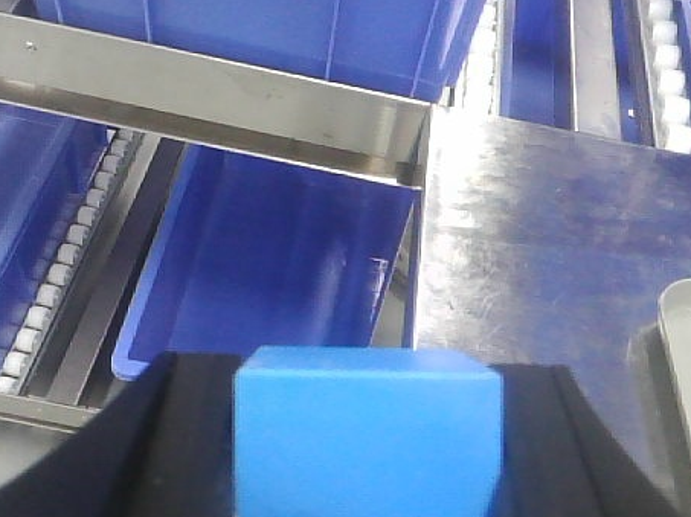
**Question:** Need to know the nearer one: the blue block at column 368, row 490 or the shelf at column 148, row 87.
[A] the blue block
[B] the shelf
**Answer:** A

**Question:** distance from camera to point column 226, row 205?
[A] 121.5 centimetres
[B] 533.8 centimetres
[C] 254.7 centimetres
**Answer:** A

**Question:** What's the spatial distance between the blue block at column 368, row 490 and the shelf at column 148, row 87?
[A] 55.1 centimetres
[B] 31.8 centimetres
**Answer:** A

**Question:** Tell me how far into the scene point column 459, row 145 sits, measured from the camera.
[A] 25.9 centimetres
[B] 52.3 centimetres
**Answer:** B

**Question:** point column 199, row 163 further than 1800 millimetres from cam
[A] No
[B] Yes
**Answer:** A

